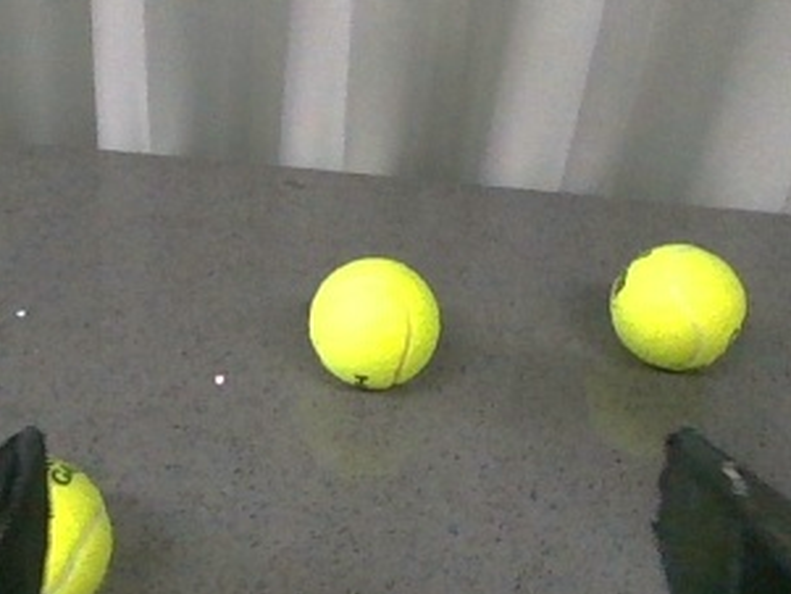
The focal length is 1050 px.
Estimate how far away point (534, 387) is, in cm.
56.2
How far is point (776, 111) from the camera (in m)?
0.71
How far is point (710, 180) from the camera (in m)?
0.76
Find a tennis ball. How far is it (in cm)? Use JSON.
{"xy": [374, 319], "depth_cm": 52.2}
